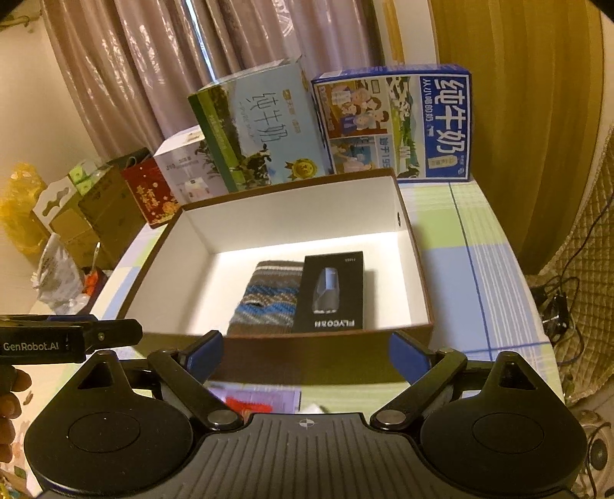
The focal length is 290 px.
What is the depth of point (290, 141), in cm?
47.1
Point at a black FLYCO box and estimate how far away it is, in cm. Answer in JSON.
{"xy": [329, 304], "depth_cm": 32.4}
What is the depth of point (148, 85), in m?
1.139
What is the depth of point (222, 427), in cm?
5.4
